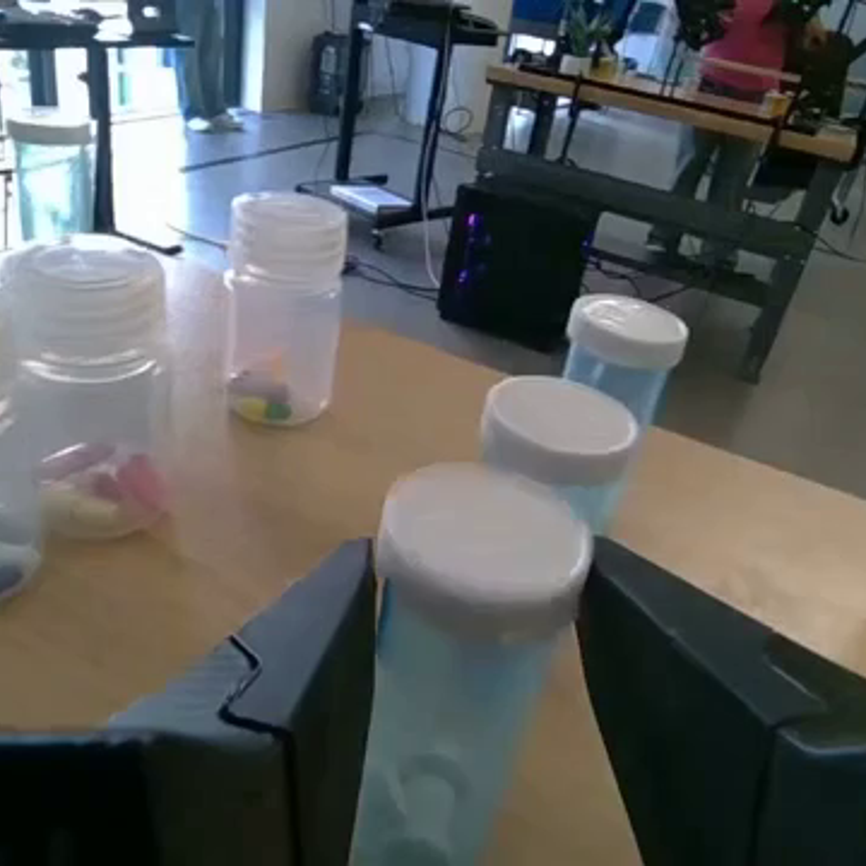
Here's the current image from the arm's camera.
Is the light blue bottle near (455,631) within a radius of 4.7 centimetres around the gripper fingertips? Reply YES or NO.
YES.
